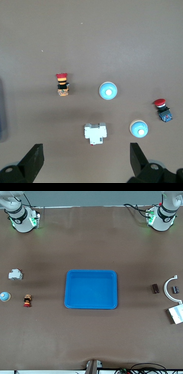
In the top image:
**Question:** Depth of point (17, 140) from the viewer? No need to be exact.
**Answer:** 58 centimetres

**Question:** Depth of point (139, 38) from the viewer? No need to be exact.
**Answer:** 50 centimetres

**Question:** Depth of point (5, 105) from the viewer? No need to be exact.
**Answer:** 56 centimetres

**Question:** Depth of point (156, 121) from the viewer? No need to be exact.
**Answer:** 54 centimetres

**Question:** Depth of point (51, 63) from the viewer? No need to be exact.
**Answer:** 53 centimetres

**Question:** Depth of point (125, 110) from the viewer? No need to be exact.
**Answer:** 54 centimetres

